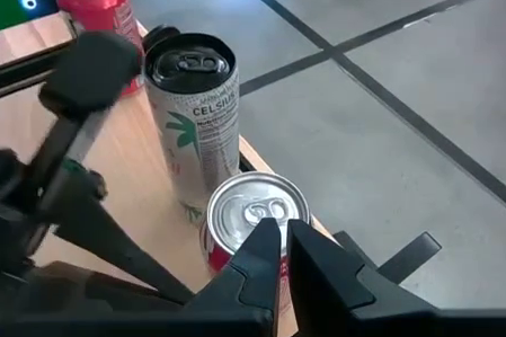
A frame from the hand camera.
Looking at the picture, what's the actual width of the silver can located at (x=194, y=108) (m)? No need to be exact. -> ~0.05 metres
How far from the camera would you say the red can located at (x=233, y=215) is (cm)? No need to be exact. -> ~19 centimetres
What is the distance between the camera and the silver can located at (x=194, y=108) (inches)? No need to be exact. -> ~8 inches
